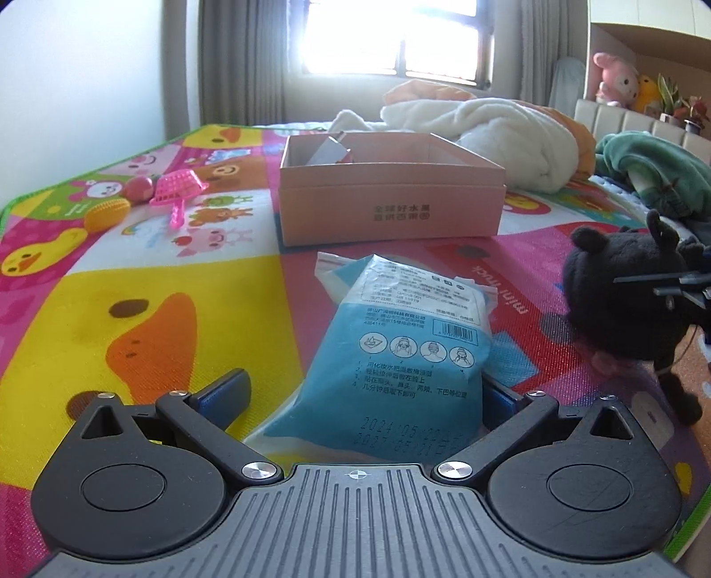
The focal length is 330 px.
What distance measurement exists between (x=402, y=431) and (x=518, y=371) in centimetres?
9.3

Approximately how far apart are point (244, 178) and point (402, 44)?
7.083ft

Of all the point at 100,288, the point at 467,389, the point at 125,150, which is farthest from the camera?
the point at 125,150

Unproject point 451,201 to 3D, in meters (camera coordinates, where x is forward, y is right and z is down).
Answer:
(0.268, 0.081, -0.078)

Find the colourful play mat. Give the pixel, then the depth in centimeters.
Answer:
(147, 320), 17.6 centimeters

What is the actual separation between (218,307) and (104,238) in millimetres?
204

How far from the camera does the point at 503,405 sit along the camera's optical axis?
0.316 ft

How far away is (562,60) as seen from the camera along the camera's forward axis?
1718 mm

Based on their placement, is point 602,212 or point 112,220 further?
point 602,212

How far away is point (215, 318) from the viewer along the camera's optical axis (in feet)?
0.60

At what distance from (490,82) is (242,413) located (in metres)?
2.70

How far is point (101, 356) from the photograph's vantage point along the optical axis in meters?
0.14

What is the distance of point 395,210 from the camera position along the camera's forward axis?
10.39 inches

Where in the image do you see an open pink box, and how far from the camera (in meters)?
(391, 209), 0.263 meters

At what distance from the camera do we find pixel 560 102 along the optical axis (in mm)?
1834

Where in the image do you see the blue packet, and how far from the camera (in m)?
[400, 351], 0.109 m

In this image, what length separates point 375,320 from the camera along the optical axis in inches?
4.70

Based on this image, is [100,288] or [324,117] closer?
[100,288]

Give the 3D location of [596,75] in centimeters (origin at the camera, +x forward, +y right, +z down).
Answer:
(121.2, 139.4, -126.2)

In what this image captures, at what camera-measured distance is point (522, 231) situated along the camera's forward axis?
1.037 ft
